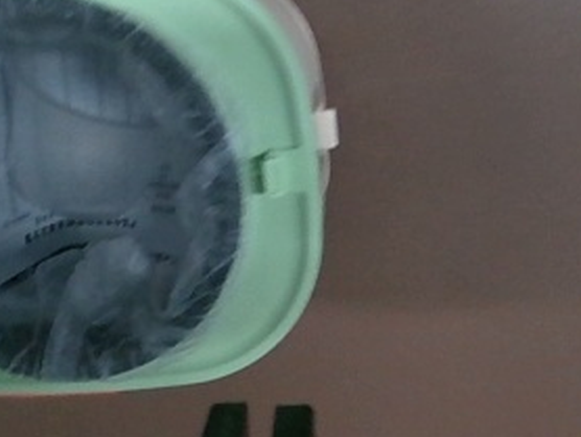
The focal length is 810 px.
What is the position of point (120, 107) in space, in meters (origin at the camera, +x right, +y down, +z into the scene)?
(-0.056, -0.037, 0.267)

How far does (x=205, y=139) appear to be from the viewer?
267mm

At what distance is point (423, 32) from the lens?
417 millimetres

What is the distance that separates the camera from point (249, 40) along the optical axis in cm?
26.6

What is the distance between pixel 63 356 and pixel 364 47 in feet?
0.735

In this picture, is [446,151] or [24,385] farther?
[446,151]

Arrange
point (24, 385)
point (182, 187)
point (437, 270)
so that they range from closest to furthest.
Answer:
point (182, 187), point (24, 385), point (437, 270)

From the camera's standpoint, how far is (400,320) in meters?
0.467

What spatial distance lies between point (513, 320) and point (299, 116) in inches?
9.48

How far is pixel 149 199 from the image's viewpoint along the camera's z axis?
0.277m

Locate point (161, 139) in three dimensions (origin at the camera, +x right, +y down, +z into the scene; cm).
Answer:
(-4.3, -2.7, 26.9)

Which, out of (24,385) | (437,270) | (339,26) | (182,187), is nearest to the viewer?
(182,187)

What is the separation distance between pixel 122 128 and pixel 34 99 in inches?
1.22

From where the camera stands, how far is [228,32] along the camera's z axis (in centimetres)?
26.4

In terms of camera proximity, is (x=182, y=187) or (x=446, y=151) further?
(x=446, y=151)

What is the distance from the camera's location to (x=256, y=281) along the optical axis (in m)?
0.293

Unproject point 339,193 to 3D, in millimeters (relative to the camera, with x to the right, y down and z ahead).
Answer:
(28, -15, 448)

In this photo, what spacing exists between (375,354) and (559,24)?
0.696 ft

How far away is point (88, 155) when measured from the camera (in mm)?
274

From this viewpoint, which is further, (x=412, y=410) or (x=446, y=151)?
(x=412, y=410)

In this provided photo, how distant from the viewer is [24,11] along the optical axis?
0.257 meters
